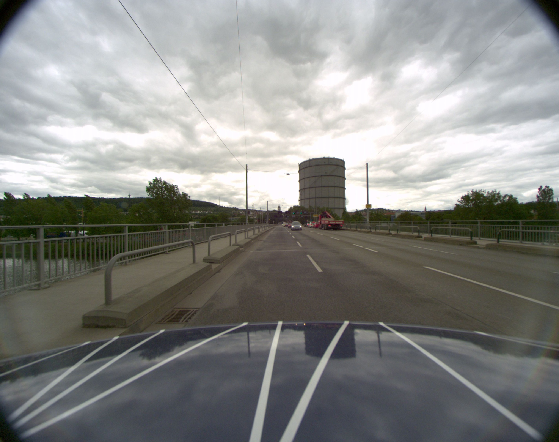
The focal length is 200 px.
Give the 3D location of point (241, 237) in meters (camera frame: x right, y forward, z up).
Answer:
(-3.76, 18.78, -1.36)

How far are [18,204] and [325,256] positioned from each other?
125 meters

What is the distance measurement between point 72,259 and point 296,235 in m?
17.9

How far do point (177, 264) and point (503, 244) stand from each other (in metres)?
16.9

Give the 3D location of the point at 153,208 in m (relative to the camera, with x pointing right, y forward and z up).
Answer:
(-48.96, 75.44, 5.61)

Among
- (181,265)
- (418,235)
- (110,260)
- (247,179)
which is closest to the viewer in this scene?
(110,260)

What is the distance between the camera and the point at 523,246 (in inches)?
404

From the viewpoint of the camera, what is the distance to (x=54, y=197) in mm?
77728

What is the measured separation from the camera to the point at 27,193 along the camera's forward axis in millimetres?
76411

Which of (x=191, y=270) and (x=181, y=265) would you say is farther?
(x=181, y=265)

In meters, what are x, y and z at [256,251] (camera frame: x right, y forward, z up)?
(-1.36, 11.03, -1.61)

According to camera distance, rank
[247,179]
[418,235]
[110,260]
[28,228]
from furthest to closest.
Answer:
[28,228]
[247,179]
[418,235]
[110,260]

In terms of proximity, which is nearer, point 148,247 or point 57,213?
point 148,247

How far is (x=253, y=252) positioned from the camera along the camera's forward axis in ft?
35.3

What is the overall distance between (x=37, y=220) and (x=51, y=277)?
111903mm

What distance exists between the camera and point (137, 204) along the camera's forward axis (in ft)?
252

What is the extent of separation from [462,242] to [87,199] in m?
110

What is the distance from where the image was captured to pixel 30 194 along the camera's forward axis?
76.7 metres

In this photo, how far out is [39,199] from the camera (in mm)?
72629

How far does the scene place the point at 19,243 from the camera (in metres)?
78.1

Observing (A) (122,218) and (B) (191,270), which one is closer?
(B) (191,270)

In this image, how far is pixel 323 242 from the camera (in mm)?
13916

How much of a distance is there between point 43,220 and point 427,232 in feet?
390
